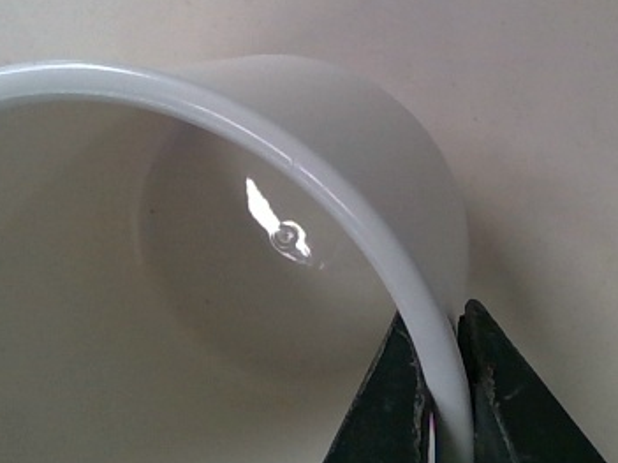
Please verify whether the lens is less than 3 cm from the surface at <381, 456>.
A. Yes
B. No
B.
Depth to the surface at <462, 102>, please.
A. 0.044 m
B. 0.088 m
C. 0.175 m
C.
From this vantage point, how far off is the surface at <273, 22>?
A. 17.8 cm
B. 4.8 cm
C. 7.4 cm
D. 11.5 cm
A.
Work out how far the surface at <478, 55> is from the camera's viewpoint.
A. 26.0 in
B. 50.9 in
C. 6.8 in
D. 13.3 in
C.
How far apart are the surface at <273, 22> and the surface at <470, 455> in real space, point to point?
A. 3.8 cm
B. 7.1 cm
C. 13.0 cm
C.
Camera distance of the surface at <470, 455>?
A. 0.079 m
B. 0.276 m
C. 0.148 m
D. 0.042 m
A.
